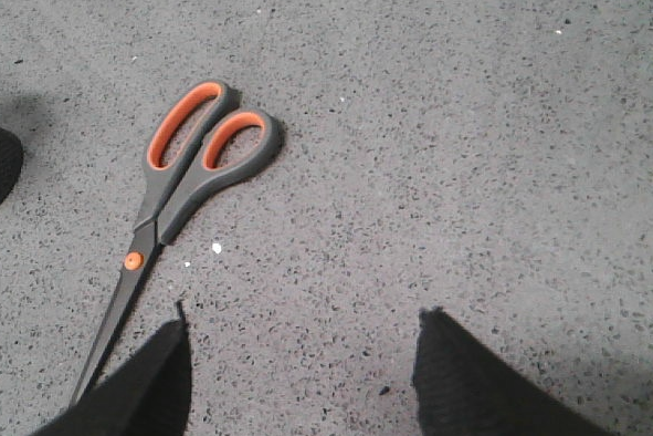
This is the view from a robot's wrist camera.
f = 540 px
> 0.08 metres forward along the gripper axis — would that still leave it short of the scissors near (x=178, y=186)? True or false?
True.
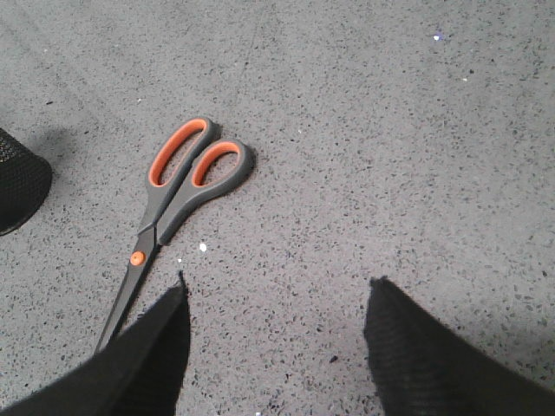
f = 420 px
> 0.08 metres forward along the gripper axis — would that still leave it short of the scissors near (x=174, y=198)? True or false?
True.
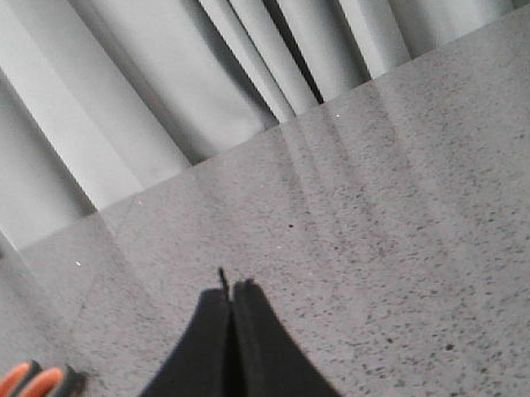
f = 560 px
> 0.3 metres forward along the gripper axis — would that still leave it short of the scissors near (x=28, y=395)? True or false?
False.
